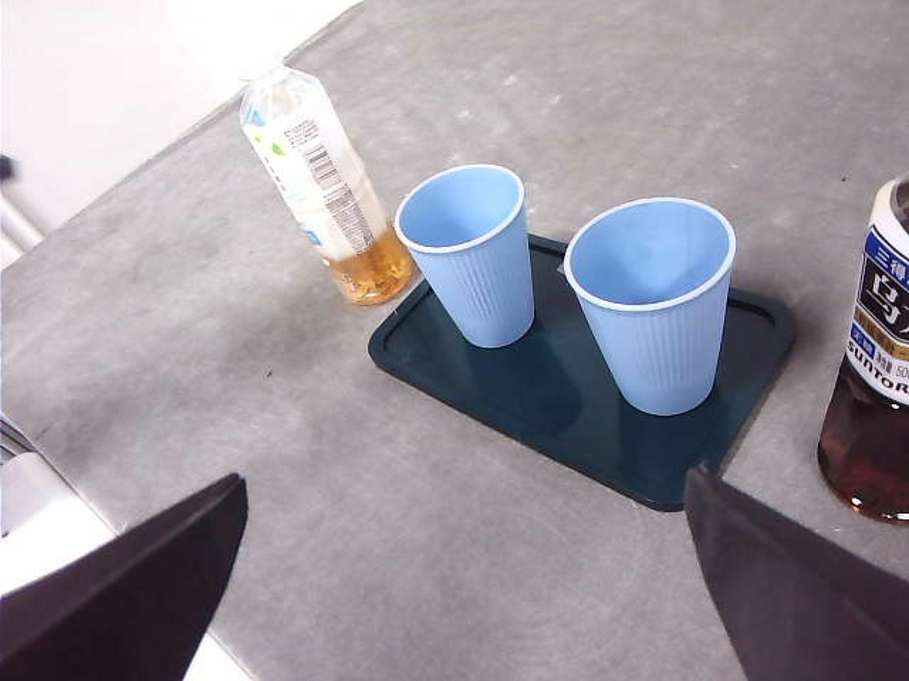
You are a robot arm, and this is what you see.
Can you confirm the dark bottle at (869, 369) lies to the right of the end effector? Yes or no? Yes.
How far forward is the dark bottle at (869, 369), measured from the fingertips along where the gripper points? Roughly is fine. ~12 centimetres.
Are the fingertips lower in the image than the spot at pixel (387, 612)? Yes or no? No.
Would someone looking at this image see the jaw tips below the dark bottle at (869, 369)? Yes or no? Yes.
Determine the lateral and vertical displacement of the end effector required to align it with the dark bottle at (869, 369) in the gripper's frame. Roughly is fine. Right: 16 centimetres and down: 3 centimetres.
